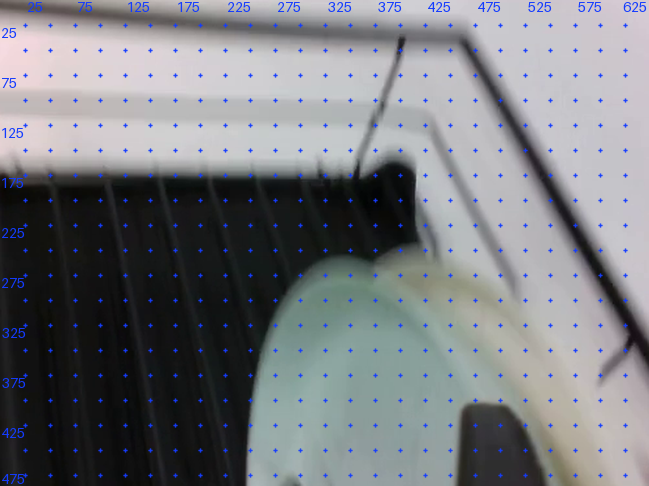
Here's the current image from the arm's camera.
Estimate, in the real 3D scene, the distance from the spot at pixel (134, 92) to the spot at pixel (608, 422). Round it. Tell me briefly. Estimated: 33 cm.
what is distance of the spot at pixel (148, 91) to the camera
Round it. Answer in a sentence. I'd estimate 47 cm.
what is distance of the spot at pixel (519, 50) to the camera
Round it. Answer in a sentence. Its depth is about 57 cm.
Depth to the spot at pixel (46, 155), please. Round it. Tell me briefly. 41 cm.
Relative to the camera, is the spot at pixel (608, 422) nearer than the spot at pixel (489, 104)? Yes.
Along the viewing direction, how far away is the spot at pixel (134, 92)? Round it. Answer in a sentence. It's about 46 cm away.
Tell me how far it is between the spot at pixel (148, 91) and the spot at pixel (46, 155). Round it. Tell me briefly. ~8 cm
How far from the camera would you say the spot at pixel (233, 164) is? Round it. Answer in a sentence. The depth is 45 cm.
